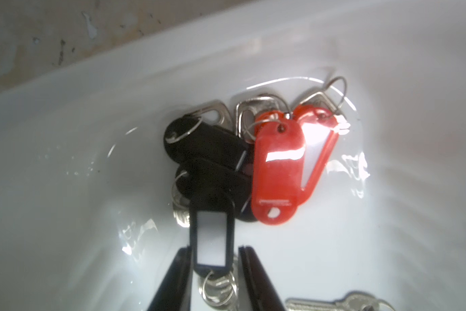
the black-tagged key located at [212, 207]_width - 2 cm
